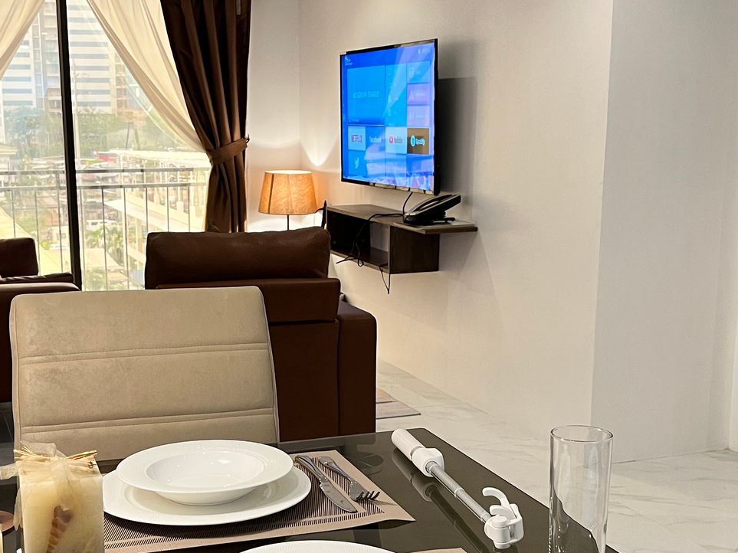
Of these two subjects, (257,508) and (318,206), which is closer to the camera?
(257,508)

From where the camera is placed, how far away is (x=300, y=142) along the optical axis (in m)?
7.32

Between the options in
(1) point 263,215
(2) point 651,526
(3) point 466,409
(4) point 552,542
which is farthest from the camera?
(1) point 263,215

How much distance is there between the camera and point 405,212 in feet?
16.8

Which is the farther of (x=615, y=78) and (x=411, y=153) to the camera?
(x=411, y=153)

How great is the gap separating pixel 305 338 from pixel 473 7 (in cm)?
177

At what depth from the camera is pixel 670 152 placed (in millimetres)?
4022

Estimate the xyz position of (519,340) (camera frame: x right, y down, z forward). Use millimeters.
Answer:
(616, 265, 4507)

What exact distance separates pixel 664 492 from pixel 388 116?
2.43 meters

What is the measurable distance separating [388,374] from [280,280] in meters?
1.87

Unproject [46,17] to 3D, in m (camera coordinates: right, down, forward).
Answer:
(-2.00, -1.60, 6.78)

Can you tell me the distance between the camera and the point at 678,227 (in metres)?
4.08

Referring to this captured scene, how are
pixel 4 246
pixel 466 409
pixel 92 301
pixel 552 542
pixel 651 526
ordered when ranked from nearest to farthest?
pixel 552 542 < pixel 92 301 < pixel 651 526 < pixel 466 409 < pixel 4 246

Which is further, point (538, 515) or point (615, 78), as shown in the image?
point (615, 78)

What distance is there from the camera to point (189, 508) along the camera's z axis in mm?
1510

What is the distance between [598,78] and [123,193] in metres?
3.95

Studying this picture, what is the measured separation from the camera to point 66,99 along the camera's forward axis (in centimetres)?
684

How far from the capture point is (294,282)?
3.82 metres

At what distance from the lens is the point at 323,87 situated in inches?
267

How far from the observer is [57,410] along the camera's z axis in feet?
6.38

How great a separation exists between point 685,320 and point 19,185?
437cm

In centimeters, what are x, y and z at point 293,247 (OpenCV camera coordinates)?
(-27, -10, 391)

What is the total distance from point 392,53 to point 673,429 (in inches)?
88.2
